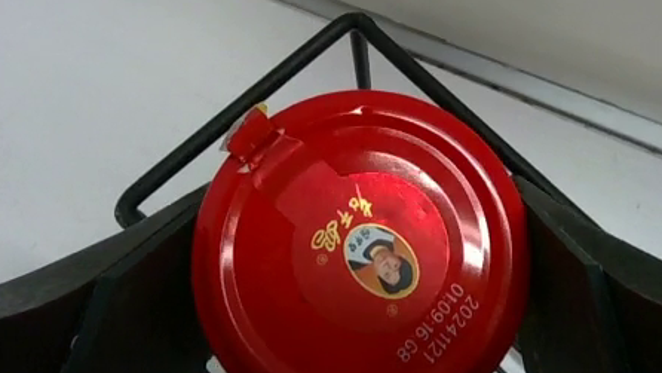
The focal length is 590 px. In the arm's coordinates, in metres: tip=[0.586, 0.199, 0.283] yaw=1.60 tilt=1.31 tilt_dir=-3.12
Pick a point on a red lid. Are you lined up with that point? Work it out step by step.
Red lid: at (358, 259)
Spot straight below the gripper: (366, 190)
Error right in the picture ≈ -0.001 m
Error up in the picture ≈ -0.024 m
Picture right, in the arm's axes = (cos(yaw), sin(yaw)) = (cos(1.60), sin(1.60)) = (-0.029, 1.000)
Picture up, in the arm's axes = (-sin(yaw), cos(yaw)) = (-1.000, -0.029)
Move = error right * picture right + error up * picture up = -0.001 * (-0.029, 1.000) + (-0.024) * (-1.000, -0.029) = (0.024, 0.000) m
Target = tip + move = (0.586, 0.199) + (0.024, 0.000) = (0.610, 0.199) m
Length of the move = sqrt(0.024^2 + 0.000^2) = 0.024 m
Lined up (within 0.02 m)? 0.024 >= 0.02, so no
